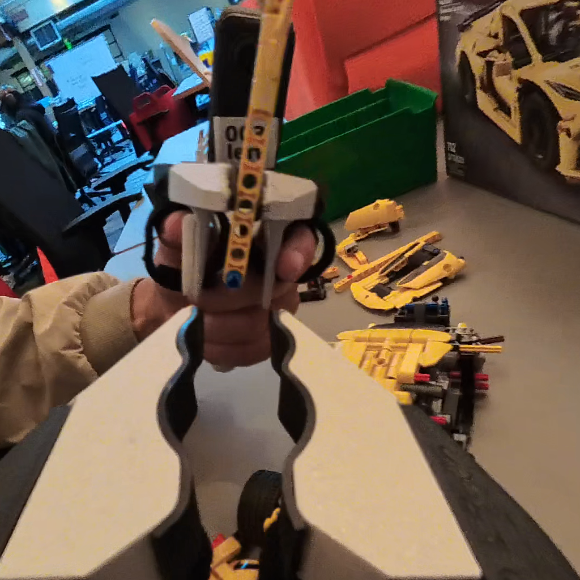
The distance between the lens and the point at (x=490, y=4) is 48.0 cm.
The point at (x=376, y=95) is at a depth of 77.1 cm.
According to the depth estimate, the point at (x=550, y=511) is 23.6 cm from the camera.
